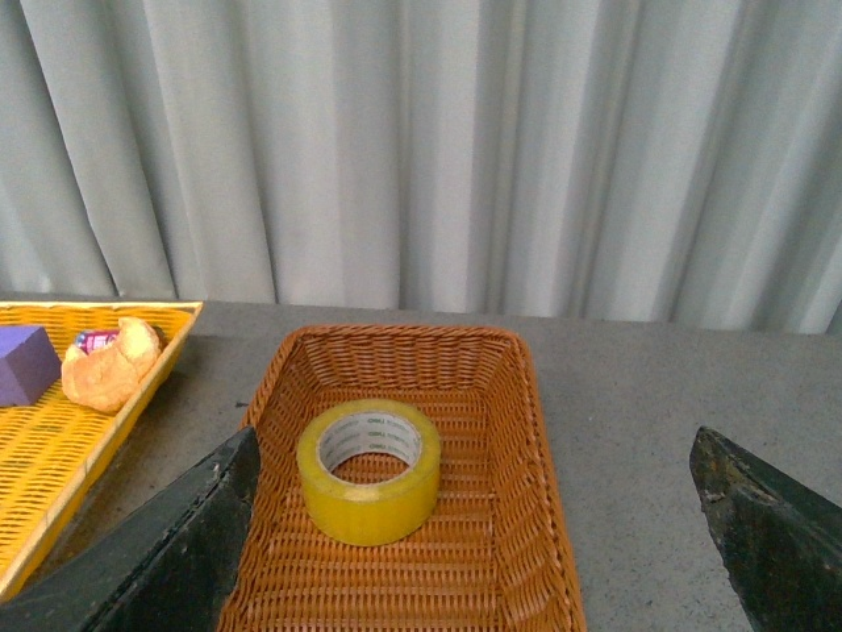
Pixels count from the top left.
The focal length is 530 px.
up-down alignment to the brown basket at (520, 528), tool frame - 246 mm down
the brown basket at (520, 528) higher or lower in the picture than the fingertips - lower
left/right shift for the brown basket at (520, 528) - 62 mm to the right
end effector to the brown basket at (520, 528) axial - 174 mm
